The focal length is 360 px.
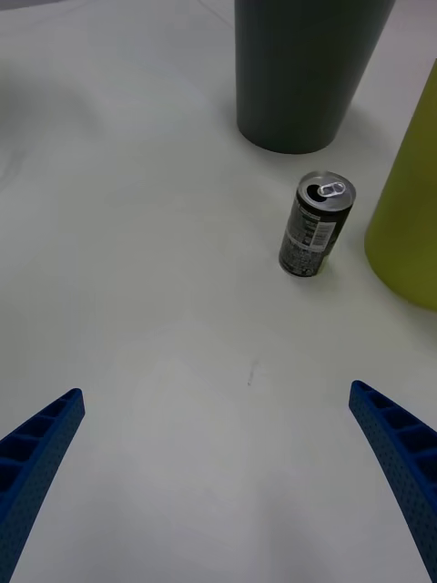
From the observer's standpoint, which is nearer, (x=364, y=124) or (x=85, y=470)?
(x=85, y=470)

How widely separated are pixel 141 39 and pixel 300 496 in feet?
2.589

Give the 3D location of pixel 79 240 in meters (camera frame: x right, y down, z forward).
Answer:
(-0.150, -0.060, 0.398)

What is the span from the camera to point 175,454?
0.284 metres

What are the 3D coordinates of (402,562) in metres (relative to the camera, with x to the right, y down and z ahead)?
(0.136, 0.194, 0.255)

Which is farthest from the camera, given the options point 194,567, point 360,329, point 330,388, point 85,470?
point 360,329

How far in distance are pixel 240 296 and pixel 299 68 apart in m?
0.273

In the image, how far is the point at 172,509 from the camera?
0.263 m

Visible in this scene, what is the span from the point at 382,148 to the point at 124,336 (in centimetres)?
46.1

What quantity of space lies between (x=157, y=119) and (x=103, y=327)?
356 millimetres

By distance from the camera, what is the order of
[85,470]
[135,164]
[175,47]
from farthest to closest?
[175,47] > [135,164] > [85,470]

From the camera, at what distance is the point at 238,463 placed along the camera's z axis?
284 millimetres

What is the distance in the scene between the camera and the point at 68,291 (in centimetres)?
36.0

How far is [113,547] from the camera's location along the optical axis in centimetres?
24.8

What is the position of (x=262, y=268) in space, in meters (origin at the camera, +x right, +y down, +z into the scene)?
(0.053, -0.029, 0.396)

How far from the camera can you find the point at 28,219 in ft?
1.342

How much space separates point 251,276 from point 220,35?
584mm

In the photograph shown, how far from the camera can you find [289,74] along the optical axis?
41.5 centimetres

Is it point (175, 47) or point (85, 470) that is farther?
point (175, 47)

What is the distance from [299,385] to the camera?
1.063 ft

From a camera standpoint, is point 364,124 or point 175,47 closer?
point 364,124

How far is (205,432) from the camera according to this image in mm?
295

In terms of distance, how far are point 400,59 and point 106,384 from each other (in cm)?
77.4
